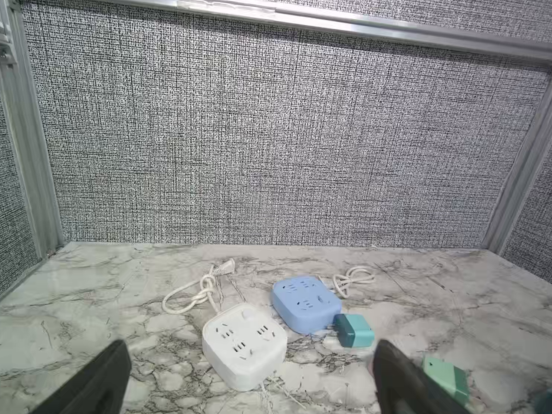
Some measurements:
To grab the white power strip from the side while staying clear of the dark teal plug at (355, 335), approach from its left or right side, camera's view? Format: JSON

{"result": "left"}

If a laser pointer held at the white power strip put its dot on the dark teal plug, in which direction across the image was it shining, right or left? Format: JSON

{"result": "right"}

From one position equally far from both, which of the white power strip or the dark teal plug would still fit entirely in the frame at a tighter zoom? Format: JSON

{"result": "the dark teal plug"}

